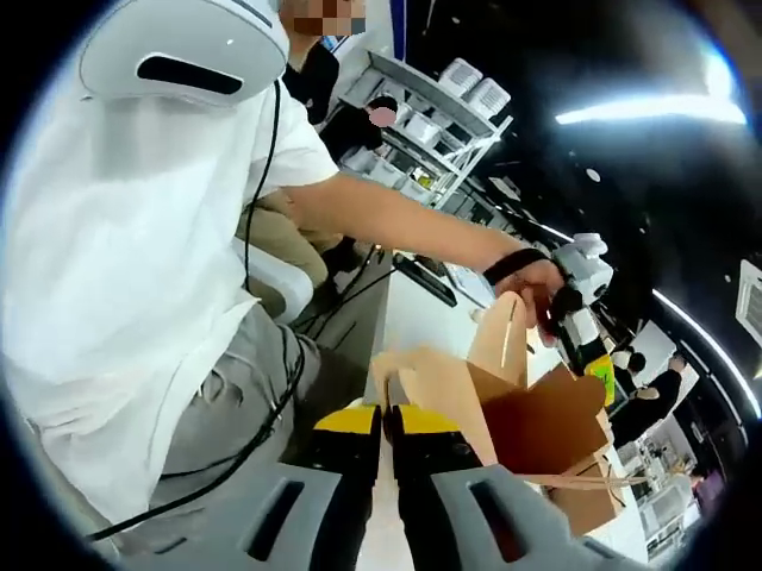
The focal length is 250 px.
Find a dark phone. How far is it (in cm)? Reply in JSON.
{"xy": [403, 264], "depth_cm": 53.1}
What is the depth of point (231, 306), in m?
0.221
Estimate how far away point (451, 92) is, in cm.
168.4
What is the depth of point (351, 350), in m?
0.516
